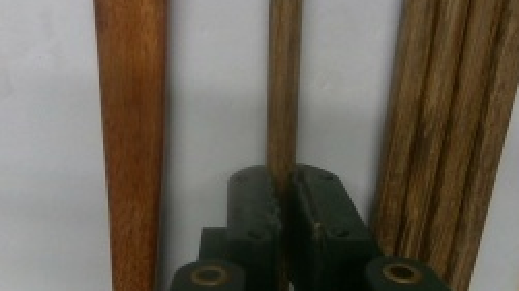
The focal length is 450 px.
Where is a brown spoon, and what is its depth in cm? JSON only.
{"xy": [131, 91], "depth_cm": 9.7}
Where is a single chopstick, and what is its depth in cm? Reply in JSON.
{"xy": [282, 48], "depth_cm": 9.9}
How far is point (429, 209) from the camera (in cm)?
10.5
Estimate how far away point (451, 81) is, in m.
0.098
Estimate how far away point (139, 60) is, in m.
0.095
